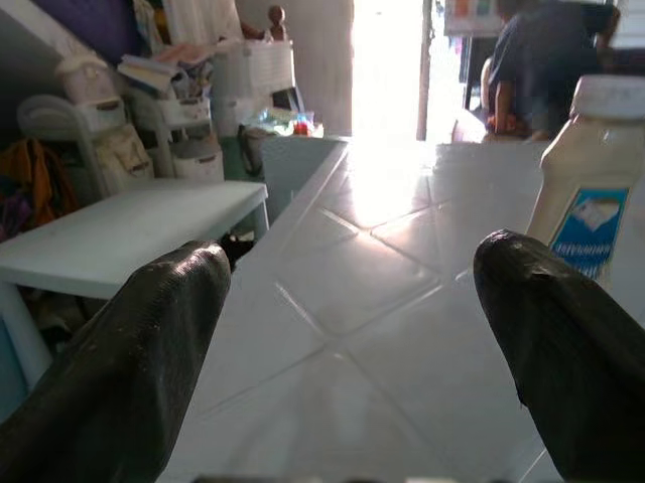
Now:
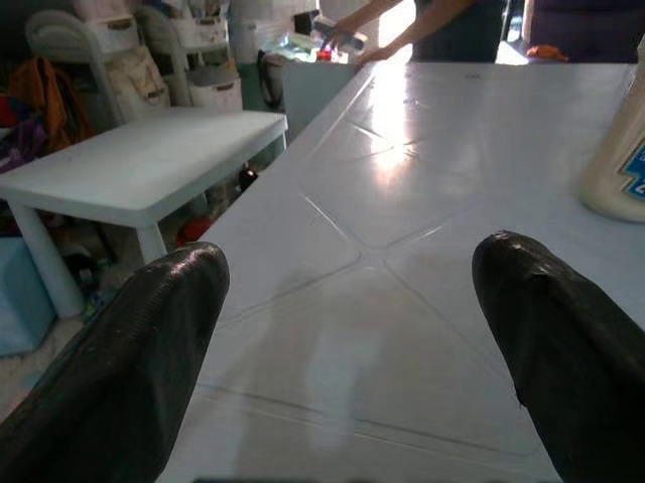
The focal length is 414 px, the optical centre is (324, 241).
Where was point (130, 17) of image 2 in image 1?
[118, 99]
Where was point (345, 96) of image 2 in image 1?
[318, 177]
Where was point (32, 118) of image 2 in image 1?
[18, 194]
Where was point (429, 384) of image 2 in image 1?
[382, 465]
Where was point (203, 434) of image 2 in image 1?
out of view
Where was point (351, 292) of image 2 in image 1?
[317, 379]
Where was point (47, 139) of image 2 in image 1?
[32, 214]
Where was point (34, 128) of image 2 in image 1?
[19, 204]
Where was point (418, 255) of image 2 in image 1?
[377, 341]
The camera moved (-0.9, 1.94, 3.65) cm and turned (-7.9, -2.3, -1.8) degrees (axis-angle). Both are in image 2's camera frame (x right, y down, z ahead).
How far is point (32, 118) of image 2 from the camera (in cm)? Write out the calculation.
Match in image 1: (18, 194)
Lens distortion: small
Corrected for the turn = (18, 194) rotated by (7.9, 2.3, 1.8) degrees = (38, 128)
Shift in y = 128 - 118 = 10 px
Pixels from centre = 128 - 241 = -113 px
Depth = (focal length * move down - pixels from centre * move ahead) / shift = (414 * 1.94 - (-113) * 3.65) / 10 = (803.16 - (-412.45)) / 10 = 1215.61 / 10 = 121.6 cm
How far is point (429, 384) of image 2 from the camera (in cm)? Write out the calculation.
Match in image 1: (382, 465)
Lens distortion: small
Corrected for the turn = (382, 465) rotated by (7.9, 2.3, 1.8) degrees = (389, 399)
Shift in x = 389 - 429 = -40 px
Pixels from centre = 389 - 324 = 65 px
Depth = (focal length * move right - pixels from centre * move ahead) / shift = (414 * (-0.9) - 65 * 3.65) / (-40) = (-372.6 - 237.25) / (-40) = -609.85 / (-40) = 15.2 cm
